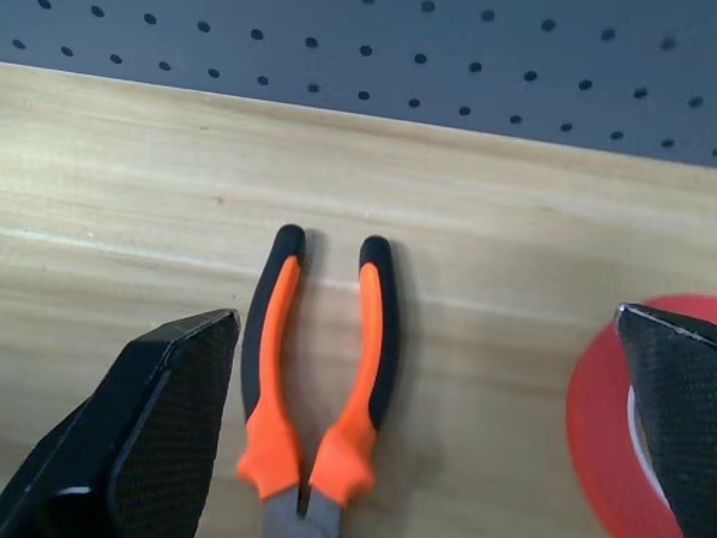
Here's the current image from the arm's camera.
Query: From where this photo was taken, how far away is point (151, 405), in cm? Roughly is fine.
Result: ~7 centimeters.
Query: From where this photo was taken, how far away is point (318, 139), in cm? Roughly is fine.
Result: ~28 centimeters.
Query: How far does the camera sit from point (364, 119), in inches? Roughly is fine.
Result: ~11 inches.
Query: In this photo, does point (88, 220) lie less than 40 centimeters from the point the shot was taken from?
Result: Yep.
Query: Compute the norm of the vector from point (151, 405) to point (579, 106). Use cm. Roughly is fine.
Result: ~24 centimeters.
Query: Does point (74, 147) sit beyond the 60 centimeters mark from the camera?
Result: Nope.
